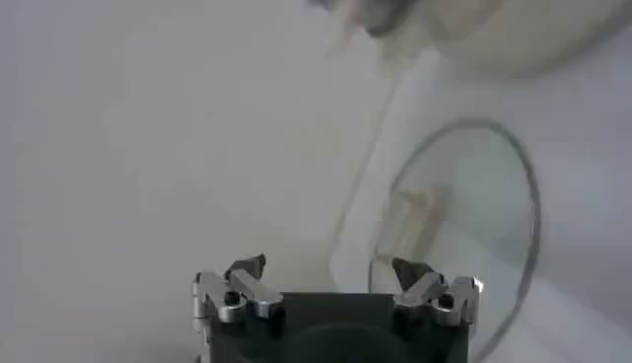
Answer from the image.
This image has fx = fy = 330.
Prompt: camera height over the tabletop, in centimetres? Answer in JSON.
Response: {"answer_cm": 23.3}

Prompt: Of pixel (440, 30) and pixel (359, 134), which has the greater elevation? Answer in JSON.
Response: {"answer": "pixel (440, 30)"}

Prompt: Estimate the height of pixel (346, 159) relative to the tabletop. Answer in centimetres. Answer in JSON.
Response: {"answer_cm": 3.4}

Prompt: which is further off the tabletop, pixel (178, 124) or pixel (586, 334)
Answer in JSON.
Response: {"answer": "pixel (178, 124)"}

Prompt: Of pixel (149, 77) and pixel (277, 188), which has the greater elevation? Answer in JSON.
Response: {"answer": "pixel (149, 77)"}

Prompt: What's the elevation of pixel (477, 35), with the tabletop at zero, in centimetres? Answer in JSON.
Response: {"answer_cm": 7.3}

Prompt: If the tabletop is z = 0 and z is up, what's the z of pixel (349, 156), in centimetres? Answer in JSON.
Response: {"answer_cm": 3.0}

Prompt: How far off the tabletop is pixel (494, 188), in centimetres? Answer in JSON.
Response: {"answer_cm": 0.0}

